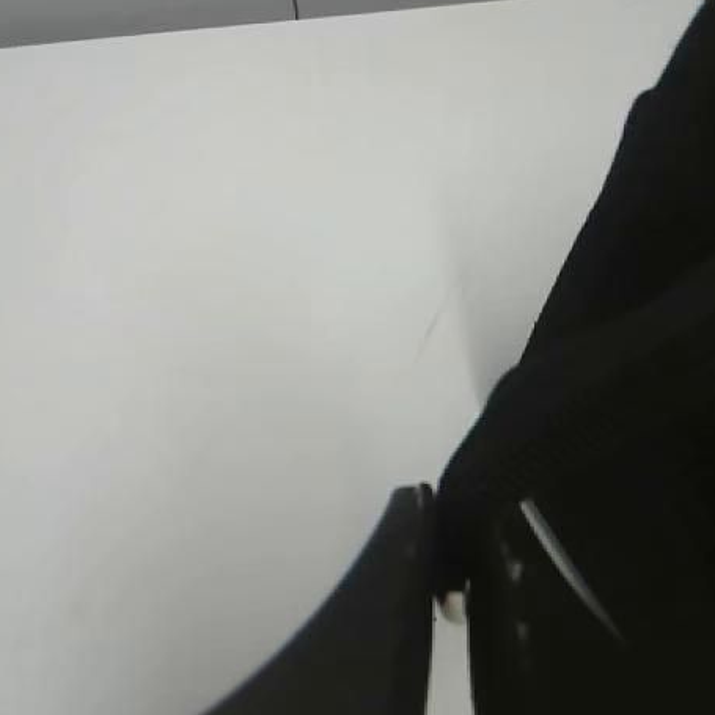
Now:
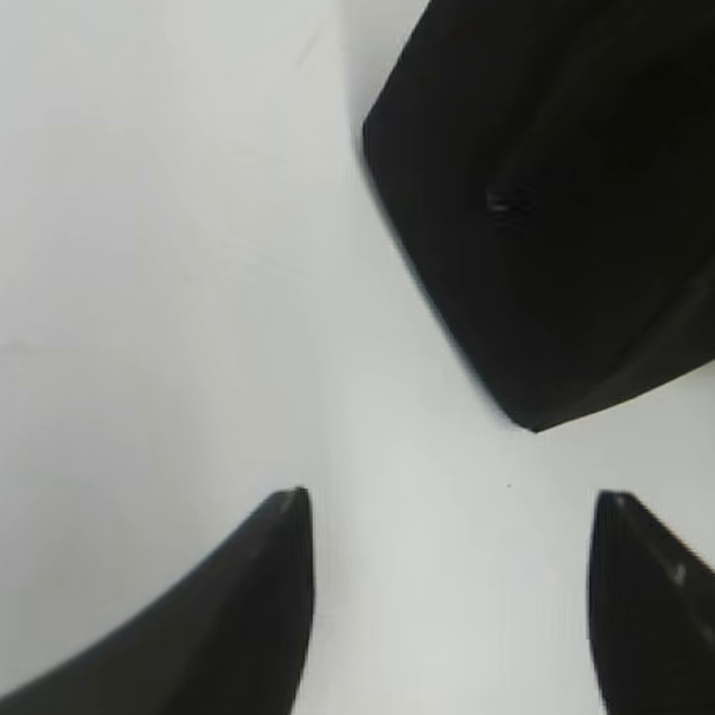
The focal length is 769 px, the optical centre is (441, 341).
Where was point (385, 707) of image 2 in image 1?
out of view
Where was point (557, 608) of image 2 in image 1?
out of view
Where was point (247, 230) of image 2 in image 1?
[300, 552]
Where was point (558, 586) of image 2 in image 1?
out of view
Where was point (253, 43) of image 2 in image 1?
[298, 328]
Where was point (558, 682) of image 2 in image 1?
out of view
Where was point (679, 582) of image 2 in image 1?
on the gripper
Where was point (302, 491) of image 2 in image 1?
on the gripper
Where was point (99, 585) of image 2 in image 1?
out of view
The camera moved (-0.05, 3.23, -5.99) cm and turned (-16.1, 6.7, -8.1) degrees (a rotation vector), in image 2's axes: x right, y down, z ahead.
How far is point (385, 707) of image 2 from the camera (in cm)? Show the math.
Same point in image 1: out of view, so can't triangulate
Depth by eye: about 25.7 cm
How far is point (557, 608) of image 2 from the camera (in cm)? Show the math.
Same point in image 1: out of view, so can't triangulate
Depth by eye: about 27.5 cm
